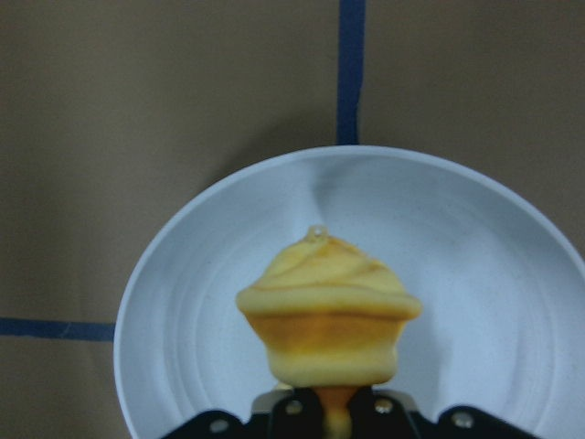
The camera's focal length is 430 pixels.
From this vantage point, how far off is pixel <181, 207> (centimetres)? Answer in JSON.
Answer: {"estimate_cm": 19}
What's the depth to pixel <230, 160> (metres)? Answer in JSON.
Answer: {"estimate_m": 0.19}
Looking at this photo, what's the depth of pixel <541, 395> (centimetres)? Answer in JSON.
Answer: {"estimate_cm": 19}
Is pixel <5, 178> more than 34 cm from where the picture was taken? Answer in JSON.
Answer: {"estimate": false}
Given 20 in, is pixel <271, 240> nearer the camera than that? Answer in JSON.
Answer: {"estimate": true}
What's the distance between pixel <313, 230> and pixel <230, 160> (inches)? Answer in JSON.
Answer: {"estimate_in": 2}
